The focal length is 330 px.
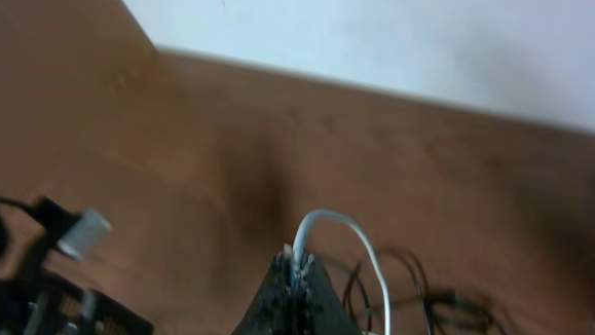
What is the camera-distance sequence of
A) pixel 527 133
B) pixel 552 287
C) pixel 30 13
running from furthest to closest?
1. pixel 30 13
2. pixel 527 133
3. pixel 552 287

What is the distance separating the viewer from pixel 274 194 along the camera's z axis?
634 mm

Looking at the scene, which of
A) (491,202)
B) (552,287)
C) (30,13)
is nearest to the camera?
(552,287)

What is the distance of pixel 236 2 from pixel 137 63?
0.446 metres

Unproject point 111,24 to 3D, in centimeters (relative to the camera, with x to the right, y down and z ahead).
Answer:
(-48.7, -37.6, 85.1)

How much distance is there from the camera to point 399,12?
1.722 ft

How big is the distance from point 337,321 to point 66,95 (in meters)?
0.965

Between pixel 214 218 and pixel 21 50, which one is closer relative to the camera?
pixel 214 218

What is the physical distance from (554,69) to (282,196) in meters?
0.471

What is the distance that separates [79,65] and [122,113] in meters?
0.151

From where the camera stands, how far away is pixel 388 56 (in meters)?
0.607

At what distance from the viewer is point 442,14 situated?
19.58 inches

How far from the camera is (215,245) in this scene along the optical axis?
1.995 ft

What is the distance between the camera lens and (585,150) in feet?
1.807

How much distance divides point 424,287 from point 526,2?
411mm

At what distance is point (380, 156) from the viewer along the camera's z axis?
627mm

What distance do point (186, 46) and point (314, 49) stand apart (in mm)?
403

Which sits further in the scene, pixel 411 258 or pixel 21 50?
pixel 21 50

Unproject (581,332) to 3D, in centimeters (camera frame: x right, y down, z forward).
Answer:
(36.3, 21.1, 43.6)

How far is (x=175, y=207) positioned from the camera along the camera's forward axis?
670 mm

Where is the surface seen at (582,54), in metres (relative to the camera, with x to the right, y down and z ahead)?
(0.387, -0.153, 0.460)

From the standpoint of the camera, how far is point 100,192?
2.412 ft

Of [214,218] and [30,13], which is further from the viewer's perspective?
[30,13]
